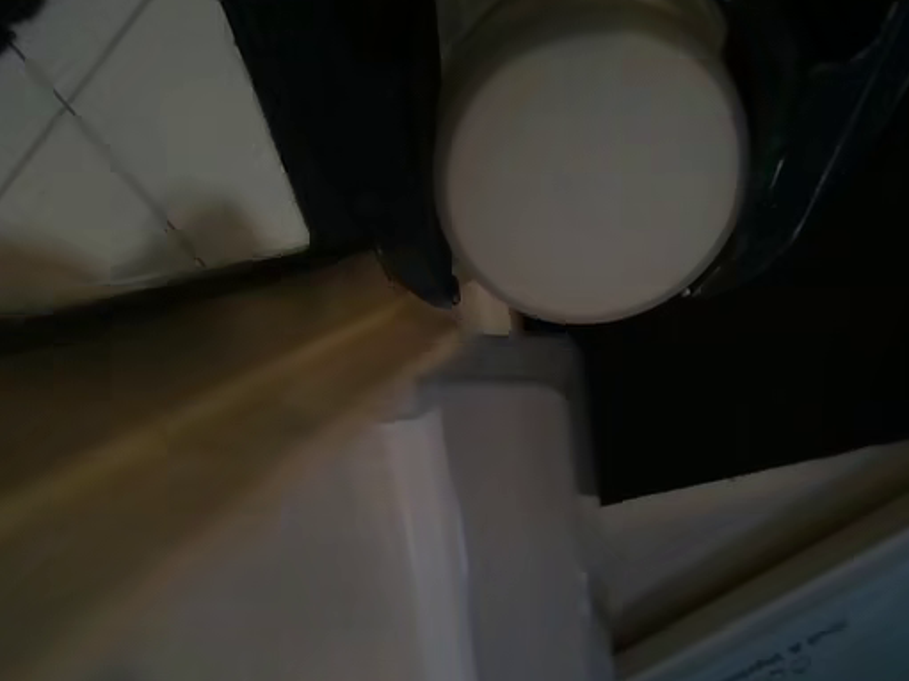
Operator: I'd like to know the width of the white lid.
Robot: approx. 3 centimetres
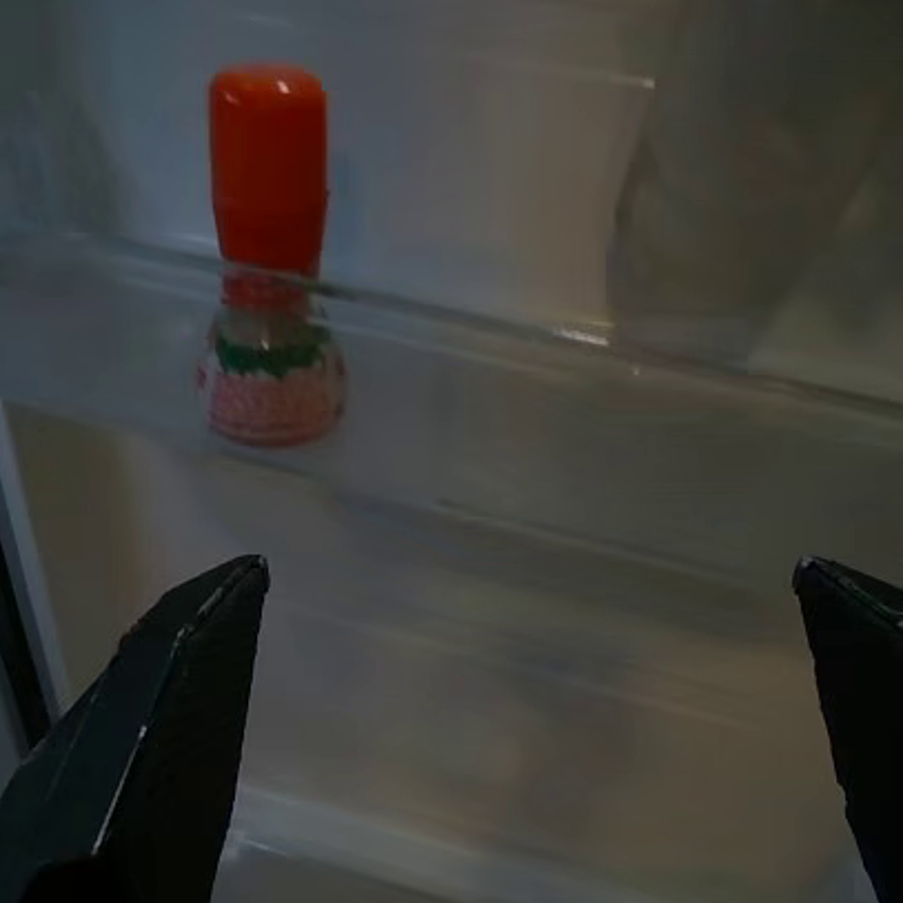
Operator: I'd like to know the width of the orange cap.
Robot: approx. 3 centimetres
